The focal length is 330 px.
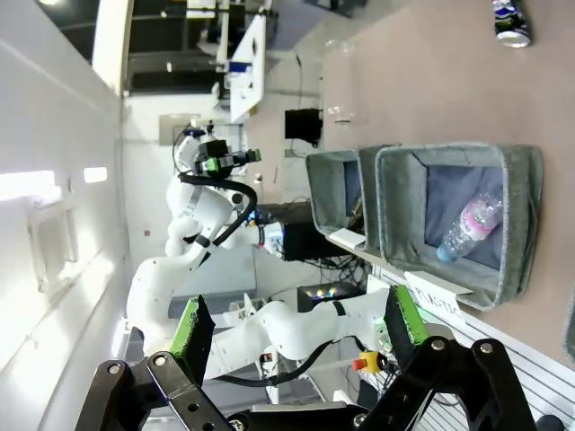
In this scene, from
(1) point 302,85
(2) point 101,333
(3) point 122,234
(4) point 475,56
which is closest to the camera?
(4) point 475,56

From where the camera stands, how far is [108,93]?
13.980 feet

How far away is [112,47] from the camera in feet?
13.04

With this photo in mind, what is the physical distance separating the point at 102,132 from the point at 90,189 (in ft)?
3.41

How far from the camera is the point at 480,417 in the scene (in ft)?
0.27

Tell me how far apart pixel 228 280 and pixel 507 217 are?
5712 millimetres

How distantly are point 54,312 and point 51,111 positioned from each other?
1.86m

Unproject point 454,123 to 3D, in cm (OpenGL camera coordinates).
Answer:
(29.1, 17.3, -50.6)

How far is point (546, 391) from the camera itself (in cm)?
42.2

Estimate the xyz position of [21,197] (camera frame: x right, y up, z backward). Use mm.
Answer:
(-2029, 183, -1897)

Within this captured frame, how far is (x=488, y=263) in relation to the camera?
453 millimetres

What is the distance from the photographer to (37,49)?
1.89 m

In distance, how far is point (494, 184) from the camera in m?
0.43

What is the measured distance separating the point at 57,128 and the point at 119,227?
2671mm

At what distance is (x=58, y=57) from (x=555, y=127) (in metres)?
3.65

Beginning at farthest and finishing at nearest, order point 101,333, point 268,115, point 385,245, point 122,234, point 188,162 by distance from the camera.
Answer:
point 122,234, point 101,333, point 268,115, point 188,162, point 385,245

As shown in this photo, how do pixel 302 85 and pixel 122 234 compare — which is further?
pixel 122 234

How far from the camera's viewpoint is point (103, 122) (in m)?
4.13

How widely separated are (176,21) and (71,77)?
245.1 centimetres

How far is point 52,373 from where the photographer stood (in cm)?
200.3

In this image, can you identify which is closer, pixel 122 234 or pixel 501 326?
pixel 501 326

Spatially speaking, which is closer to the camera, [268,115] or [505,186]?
[505,186]

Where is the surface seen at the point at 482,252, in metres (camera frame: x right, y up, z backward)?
(0.314, -0.050, -0.466)
